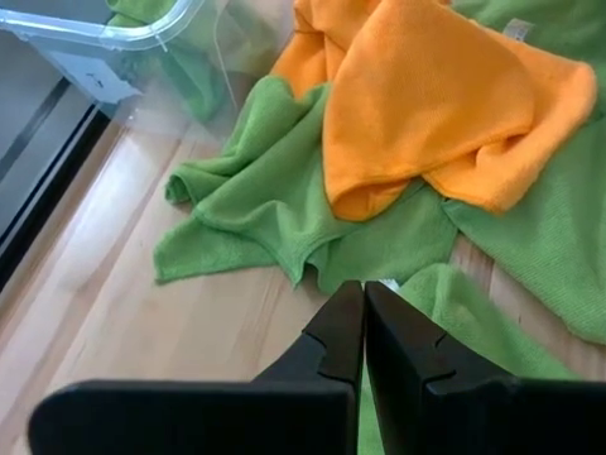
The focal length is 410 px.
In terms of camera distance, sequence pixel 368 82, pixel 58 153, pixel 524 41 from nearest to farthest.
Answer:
1. pixel 368 82
2. pixel 524 41
3. pixel 58 153

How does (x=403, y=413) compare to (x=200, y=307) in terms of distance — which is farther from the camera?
(x=200, y=307)

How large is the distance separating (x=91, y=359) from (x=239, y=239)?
15.2cm

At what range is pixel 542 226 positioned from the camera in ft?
0.90

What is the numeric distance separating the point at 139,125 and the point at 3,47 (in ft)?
7.50

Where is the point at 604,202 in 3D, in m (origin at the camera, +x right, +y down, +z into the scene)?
(0.216, -0.018, 0.279)

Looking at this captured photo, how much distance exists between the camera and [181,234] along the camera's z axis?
34.9 cm

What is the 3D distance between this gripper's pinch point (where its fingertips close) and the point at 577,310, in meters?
0.22

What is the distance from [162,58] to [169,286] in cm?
17.9

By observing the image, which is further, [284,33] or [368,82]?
[284,33]

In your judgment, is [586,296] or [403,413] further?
[586,296]

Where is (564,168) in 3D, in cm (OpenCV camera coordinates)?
(18.9, -4.2, 28.2)

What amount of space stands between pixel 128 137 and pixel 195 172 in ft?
0.49

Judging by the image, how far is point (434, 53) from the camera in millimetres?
307

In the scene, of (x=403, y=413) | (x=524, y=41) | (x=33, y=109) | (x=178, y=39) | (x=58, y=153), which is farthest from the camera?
(x=33, y=109)

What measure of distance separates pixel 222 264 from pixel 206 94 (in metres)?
0.15

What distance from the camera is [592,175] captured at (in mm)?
288

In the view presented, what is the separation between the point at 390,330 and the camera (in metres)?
0.07

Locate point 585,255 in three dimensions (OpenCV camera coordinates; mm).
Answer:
(189, 19, 261)

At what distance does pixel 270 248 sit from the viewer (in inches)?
13.24

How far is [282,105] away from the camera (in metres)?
0.34

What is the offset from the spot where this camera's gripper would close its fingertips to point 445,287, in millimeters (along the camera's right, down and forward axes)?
(78, 20, 160)

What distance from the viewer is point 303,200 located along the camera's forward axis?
336 millimetres

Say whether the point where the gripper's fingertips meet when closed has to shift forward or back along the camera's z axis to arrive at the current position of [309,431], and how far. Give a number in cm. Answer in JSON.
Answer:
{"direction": "back", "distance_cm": 7.3}

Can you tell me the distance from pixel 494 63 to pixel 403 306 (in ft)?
1.00

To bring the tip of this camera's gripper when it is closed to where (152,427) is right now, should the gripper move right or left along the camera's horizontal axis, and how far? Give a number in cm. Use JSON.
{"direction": "left", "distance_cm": 3.0}

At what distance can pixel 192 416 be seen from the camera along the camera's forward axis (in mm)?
35
